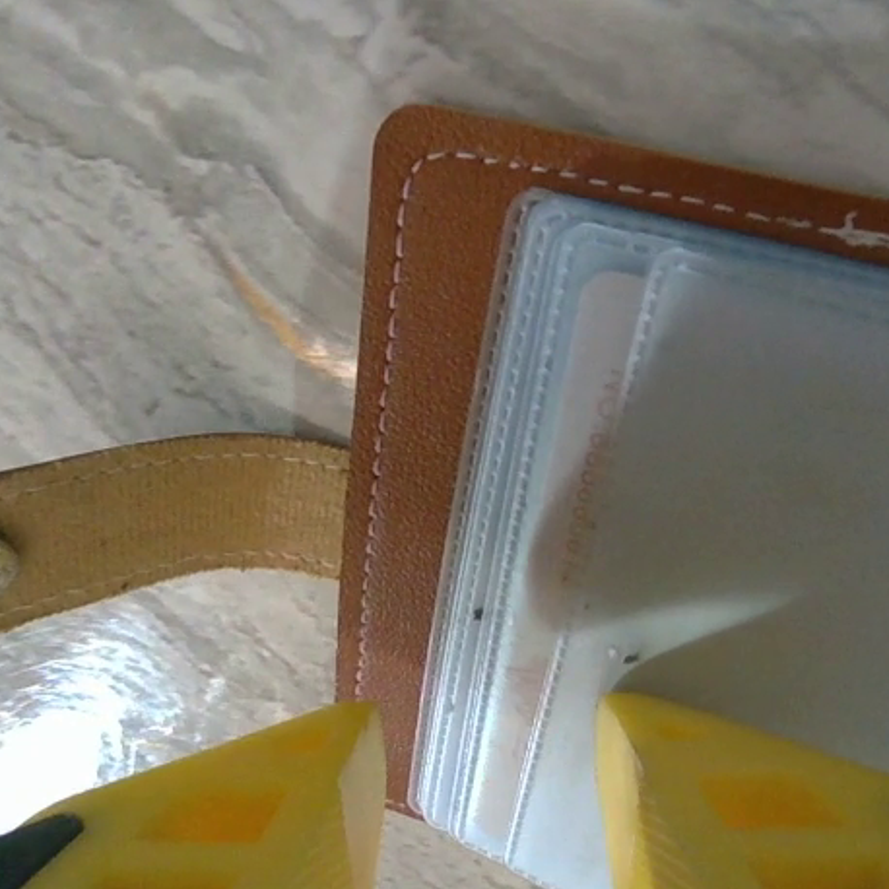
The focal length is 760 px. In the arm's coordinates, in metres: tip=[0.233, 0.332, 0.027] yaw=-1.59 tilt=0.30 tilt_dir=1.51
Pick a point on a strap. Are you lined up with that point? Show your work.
Strap: at (107, 523)
Going straight down, the gripper lands at: (505, 701)
Gap right in the image ≈ -0.049 m
Gap up in the image ≈ 0.024 m
Image right, in the arm's axes = (cos(yaw), sin(yaw)) = (cos(-1.59), sin(-1.59)) = (-0.019, -1.000)
Image up, in the arm's axes = (-sin(yaw), cos(yaw)) = (1.000, -0.019)
Move = gap right * image right + gap up * image up = -0.049 * (-0.019, -1.000) + 0.024 * (1.000, -0.019) = (0.025, 0.049) m
Target = tip + move = (0.233, 0.332) + (0.025, 0.049) = (0.258, 0.381) m
Distance to move = sqrt(0.025^2 + 0.049^2) = 0.055 m
Lined up (within 0.02 m)? 0.055 >= 0.02, so no
